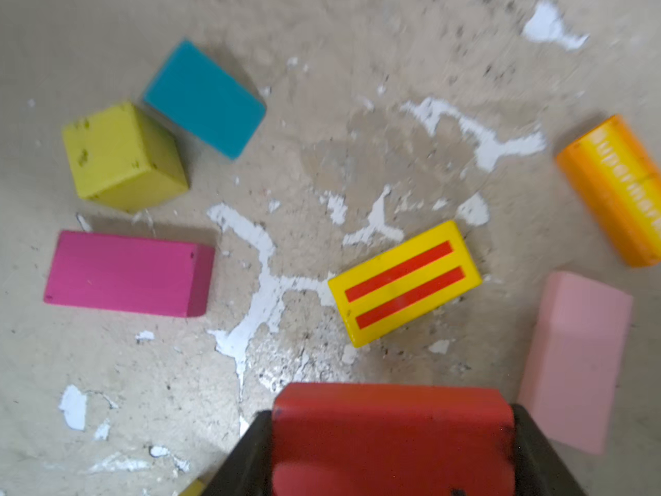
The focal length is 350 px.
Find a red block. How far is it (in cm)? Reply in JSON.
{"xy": [388, 458], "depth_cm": 8.5}
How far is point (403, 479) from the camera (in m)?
0.084
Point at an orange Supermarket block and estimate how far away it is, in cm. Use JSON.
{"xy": [647, 221], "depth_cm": 14.5}
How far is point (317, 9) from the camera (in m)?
0.178
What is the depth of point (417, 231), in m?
0.161
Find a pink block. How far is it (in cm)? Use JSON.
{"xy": [585, 311], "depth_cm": 14.0}
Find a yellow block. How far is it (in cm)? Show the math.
Position in the image: (422, 272)
Edges: (341, 315), (468, 252)
Span in pixels = √((468 − 341)² + (315 − 252)²) = 142 px
Physical span ≈ 5.7 cm
Depth = focal length × physical span / span in pixels = 350 × 5.7 / 142 = 14.0 cm
